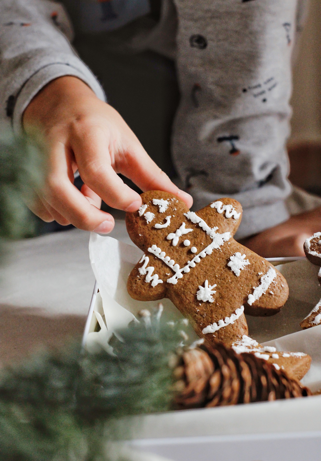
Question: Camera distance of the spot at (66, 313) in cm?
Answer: 42.4 centimeters.

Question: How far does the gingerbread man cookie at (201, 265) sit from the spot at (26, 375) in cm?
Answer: 16.5 centimeters.

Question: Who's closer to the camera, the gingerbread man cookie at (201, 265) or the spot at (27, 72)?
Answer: The gingerbread man cookie at (201, 265).

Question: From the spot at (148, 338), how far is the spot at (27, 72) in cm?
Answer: 33.6 centimeters.

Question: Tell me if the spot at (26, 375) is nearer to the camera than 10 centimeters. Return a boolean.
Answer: False

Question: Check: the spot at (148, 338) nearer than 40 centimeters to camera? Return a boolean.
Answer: True

